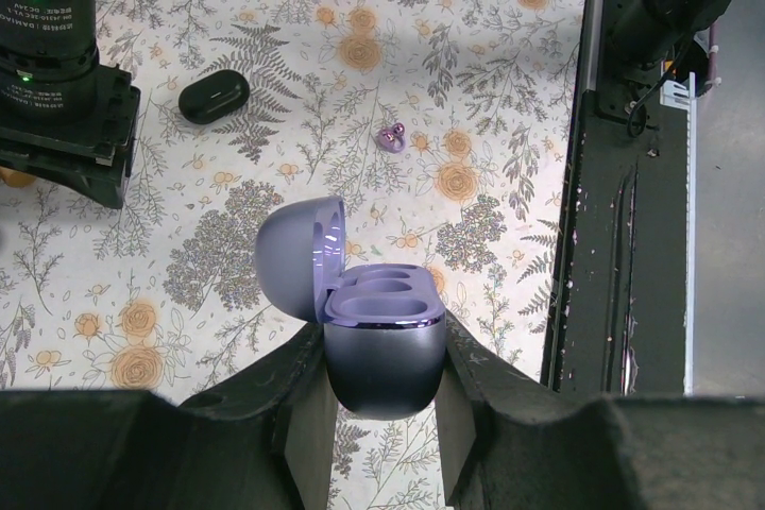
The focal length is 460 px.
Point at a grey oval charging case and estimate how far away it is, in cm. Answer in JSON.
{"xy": [373, 302], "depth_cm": 10.1}
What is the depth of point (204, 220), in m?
0.41
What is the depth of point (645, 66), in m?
0.50
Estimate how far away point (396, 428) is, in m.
0.38
